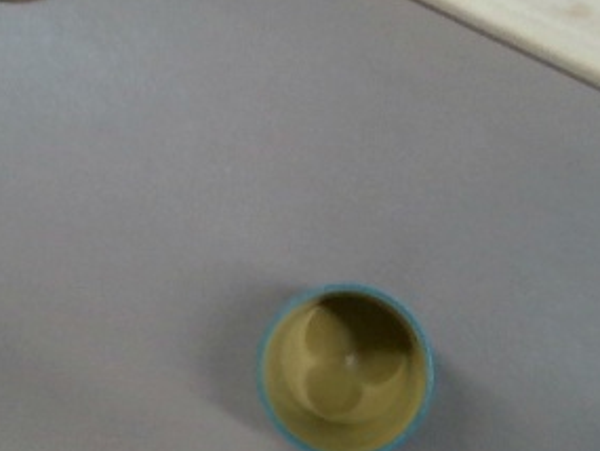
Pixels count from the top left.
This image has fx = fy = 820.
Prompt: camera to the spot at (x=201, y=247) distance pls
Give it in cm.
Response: around 49.7 centimetres

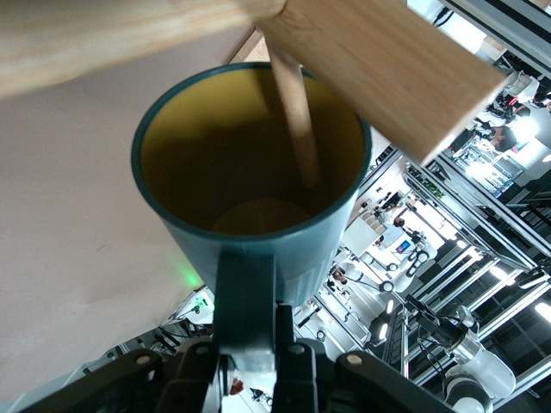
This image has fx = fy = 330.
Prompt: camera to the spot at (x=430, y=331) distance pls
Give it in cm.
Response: around 94.7 centimetres

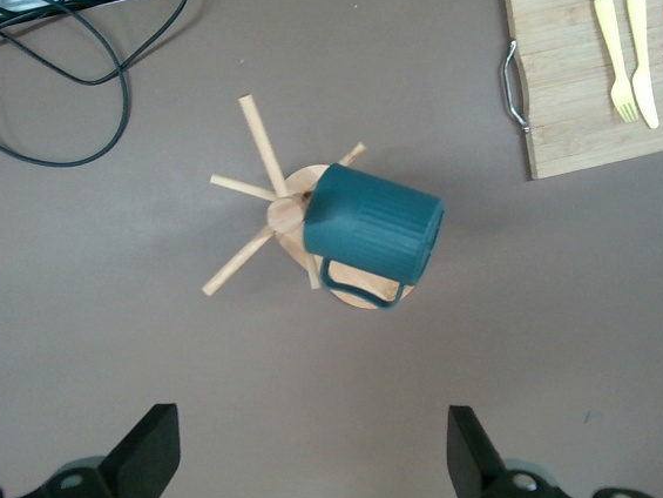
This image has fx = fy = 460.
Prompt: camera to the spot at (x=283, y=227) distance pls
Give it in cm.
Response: around 31.1 centimetres

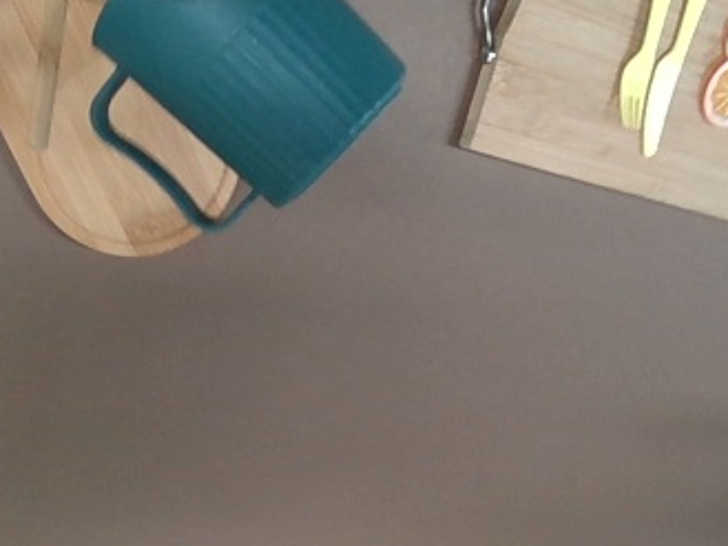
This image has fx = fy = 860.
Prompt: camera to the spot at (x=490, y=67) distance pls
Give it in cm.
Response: around 62.2 centimetres

